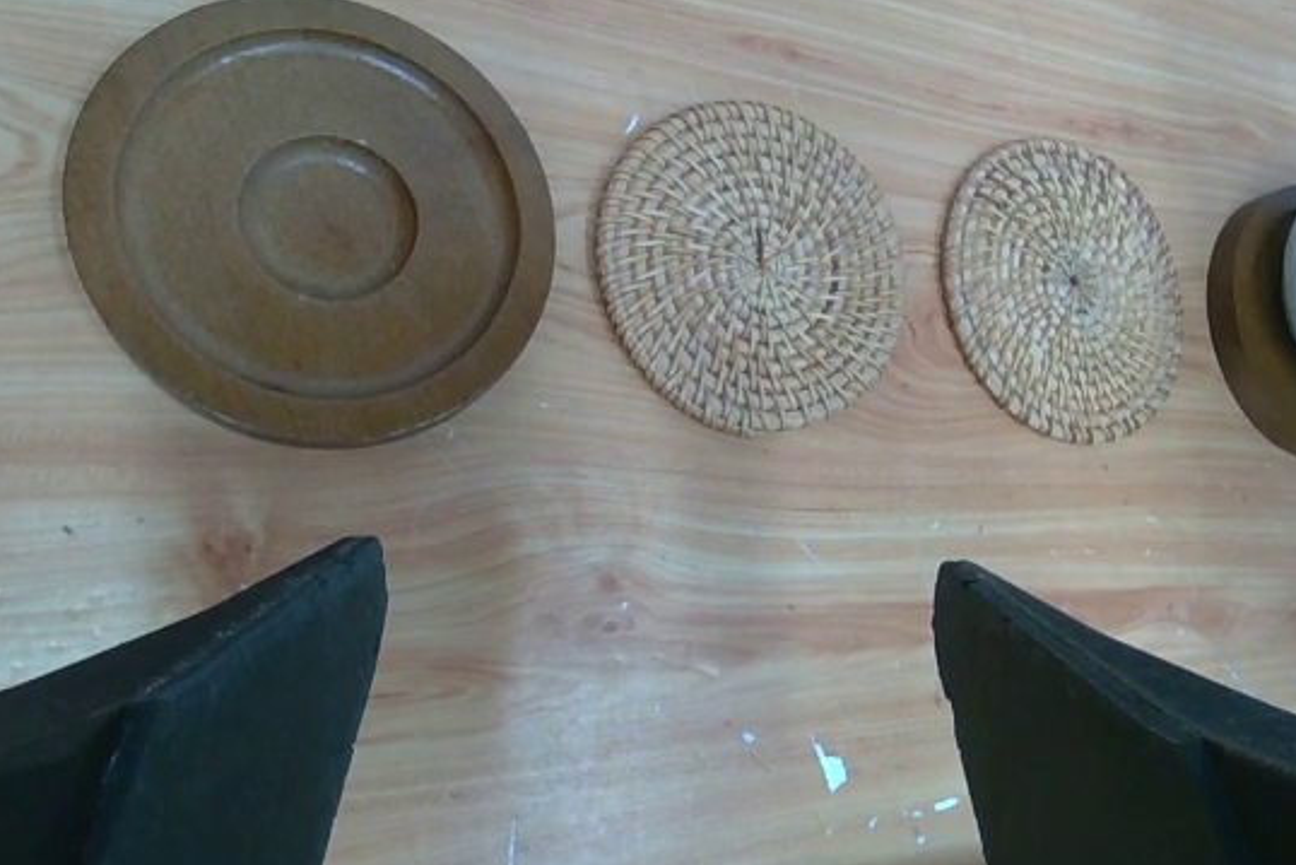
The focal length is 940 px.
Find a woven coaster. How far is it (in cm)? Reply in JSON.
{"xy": [745, 230], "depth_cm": 27.1}
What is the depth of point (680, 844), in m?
0.24
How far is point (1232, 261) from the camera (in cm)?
35.0
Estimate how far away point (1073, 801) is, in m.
0.10
